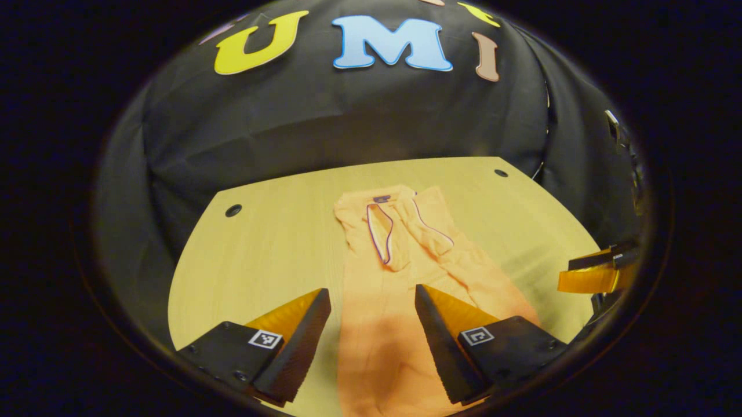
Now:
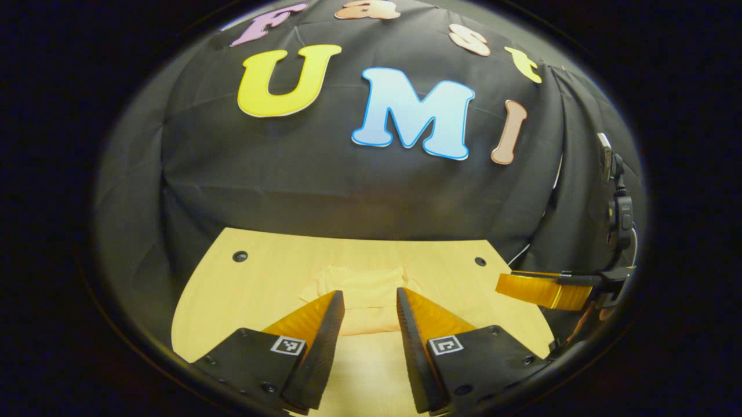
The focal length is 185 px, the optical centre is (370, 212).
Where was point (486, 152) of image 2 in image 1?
[469, 68]
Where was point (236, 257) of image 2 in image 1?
[229, 213]
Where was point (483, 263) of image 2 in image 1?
[505, 174]
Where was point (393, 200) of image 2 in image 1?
[390, 116]
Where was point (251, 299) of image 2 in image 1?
[248, 248]
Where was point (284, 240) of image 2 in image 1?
[282, 184]
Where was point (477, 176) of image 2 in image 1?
[469, 89]
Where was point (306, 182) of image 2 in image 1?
[294, 113]
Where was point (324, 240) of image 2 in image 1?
[326, 174]
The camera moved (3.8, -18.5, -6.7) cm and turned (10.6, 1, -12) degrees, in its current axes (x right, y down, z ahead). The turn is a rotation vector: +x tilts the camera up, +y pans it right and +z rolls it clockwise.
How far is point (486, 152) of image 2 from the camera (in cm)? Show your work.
In image 1: (469, 68)
Lens distortion: too large to triangulate
Estimated depth ≈ 58.7 cm
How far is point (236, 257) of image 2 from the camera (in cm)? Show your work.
In image 1: (229, 213)
Lens distortion: too large to triangulate
Estimated depth ≈ 51.0 cm
